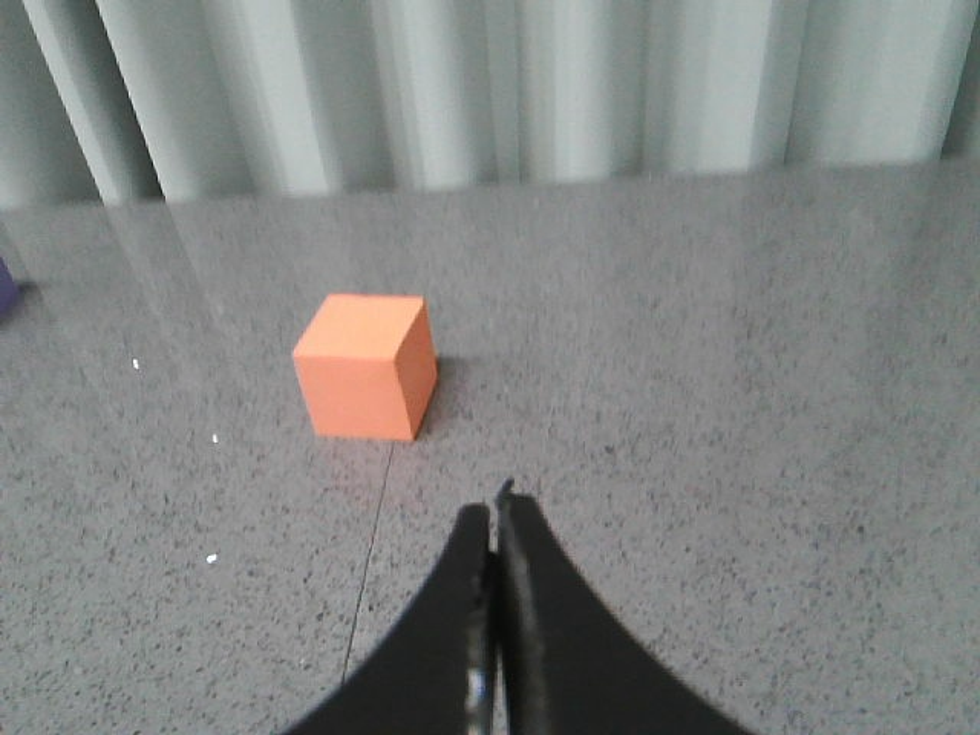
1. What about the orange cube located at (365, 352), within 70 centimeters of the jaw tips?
yes
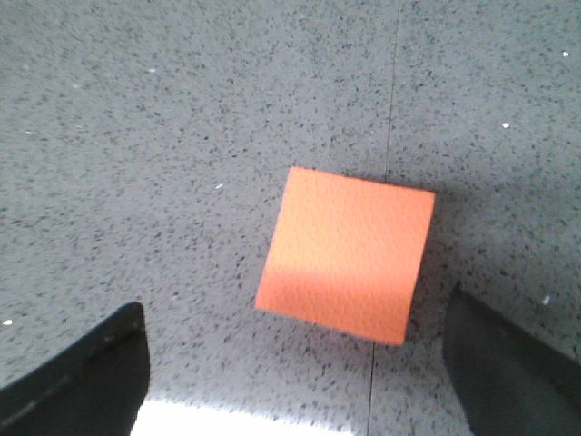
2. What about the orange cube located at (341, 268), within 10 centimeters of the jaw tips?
yes
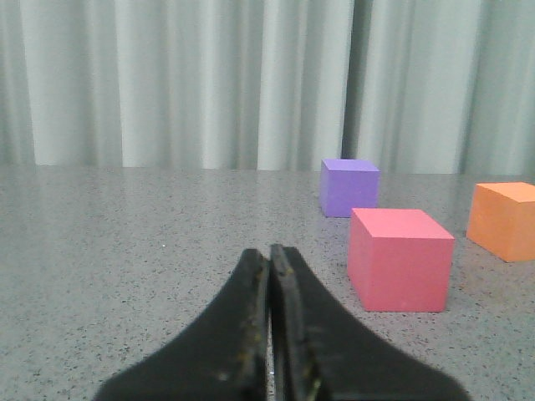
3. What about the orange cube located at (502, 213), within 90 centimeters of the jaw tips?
yes
